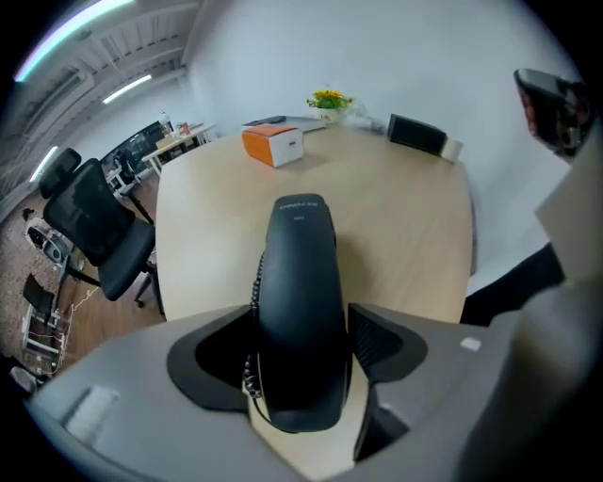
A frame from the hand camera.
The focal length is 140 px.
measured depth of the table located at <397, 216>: 0.17 m
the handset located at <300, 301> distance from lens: 0.09 m
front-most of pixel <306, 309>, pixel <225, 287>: pixel <306, 309>
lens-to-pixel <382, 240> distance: 0.15 m
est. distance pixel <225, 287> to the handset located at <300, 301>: 0.08 m
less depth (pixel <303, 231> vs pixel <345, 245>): pixel <303, 231>
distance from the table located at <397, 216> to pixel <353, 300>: 0.13 m
